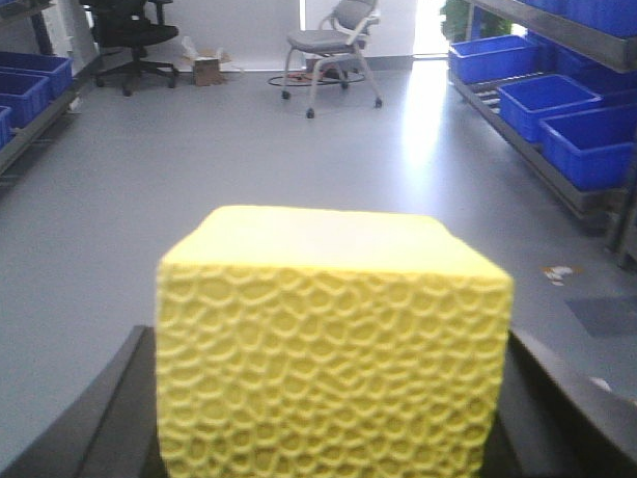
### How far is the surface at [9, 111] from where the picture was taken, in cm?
approx. 239.3 cm

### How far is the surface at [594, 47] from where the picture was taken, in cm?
approx. 178.9 cm

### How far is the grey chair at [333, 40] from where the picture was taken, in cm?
approx. 331.3 cm

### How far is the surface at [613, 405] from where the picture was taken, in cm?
approx. 7.8 cm

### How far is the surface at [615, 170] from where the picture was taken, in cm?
approx. 188.4 cm

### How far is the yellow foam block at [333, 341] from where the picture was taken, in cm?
approx. 7.6 cm

